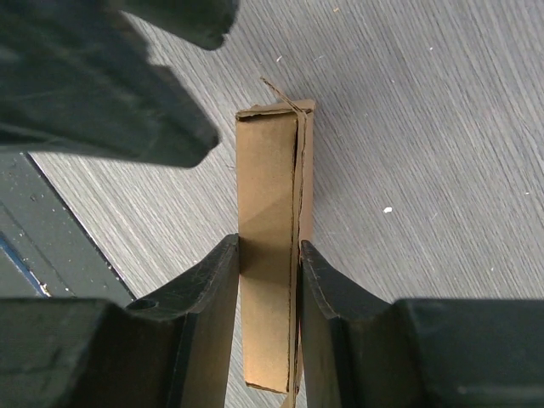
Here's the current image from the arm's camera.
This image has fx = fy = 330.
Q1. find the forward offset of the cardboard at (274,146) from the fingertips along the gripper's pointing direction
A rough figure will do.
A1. about 1 cm

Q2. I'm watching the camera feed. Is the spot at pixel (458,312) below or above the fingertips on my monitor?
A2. below

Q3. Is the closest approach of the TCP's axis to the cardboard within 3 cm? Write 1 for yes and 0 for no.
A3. 0

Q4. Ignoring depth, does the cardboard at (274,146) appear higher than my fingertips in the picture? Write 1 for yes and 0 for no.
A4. 1

